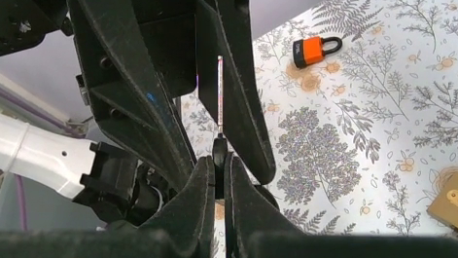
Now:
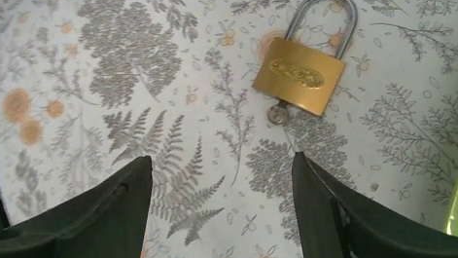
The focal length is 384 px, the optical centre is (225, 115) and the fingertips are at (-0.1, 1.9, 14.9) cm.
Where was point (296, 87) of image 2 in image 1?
out of view
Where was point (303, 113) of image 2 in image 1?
out of view
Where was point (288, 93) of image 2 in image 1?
out of view
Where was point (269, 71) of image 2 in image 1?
[447, 201]
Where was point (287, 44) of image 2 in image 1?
out of view
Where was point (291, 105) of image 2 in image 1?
out of view
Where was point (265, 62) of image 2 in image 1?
[443, 192]
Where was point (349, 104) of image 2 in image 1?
out of view
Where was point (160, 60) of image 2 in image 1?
[342, 173]
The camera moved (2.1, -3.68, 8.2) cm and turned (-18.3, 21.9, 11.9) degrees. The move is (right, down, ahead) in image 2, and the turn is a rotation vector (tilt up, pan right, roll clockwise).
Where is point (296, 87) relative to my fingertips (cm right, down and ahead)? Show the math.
Same point in image 1: out of view, so can't triangulate
Estimated depth ≈ 32.4 cm
Right of the camera = (x − centre x) × depth ÷ focal length = (296 − 225) × 32.4 ÷ 384 = 6.0 cm
Down from the camera = (y − centre y) × depth ÷ focal length = (87 − 115) × 32.4 ÷ 384 = -2.4 cm
From the fingertips = (right, down, depth) − fingertips = (6.0, -2.4, 32.4) − (-0.1, 1.9, 14.9) = (6.1, -4.3, 17.5) cm
Between the fingers? no
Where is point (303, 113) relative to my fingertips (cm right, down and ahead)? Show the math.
Same point in image 1: out of view, so can't triangulate
Estimated depth ≈ 33.5 cm
Right of the camera = (x − centre x) × depth ÷ focal length = (303 − 225) × 33.5 ÷ 384 = 6.8 cm
Down from the camera = (y − centre y) × depth ÷ focal length = (113 − 115) × 33.5 ÷ 384 = -0.2 cm
From the fingertips = (right, down, depth) − fingertips = (6.8, -0.2, 33.5) − (-0.1, 1.9, 14.9) = (6.9, -2.1, 18.6) cm
Between the fingers? no
